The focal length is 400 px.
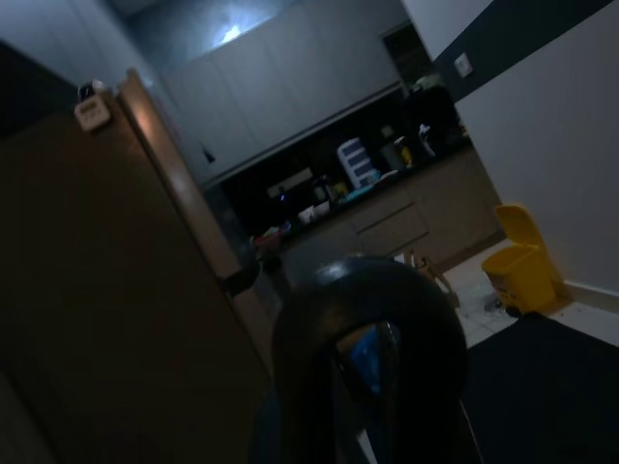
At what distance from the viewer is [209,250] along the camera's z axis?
870 mm

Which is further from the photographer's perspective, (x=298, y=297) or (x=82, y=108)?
(x=82, y=108)

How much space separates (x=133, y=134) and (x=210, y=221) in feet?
0.838

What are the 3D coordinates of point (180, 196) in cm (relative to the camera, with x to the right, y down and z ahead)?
(-29.1, -7.6, 86.9)

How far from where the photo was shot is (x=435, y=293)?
0.078 metres

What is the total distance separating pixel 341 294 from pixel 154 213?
0.874 m

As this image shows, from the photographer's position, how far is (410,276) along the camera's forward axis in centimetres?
7.5

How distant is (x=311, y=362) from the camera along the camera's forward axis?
64mm

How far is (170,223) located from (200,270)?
0.122 metres

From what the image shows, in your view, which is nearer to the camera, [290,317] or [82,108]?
[290,317]

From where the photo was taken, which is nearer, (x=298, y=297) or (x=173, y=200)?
(x=298, y=297)

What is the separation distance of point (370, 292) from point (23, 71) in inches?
50.32

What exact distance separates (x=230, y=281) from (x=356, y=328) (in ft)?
2.732

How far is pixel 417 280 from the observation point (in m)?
0.076

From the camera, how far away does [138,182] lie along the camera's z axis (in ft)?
2.840

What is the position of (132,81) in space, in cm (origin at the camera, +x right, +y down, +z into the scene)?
(-40.2, -33.4, 87.7)

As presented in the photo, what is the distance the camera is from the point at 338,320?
0.065 m

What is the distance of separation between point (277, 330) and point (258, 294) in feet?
2.813

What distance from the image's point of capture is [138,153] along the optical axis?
868 millimetres

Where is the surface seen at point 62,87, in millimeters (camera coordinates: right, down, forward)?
(-723, -417, 1140)

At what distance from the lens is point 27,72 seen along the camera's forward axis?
102.2 cm
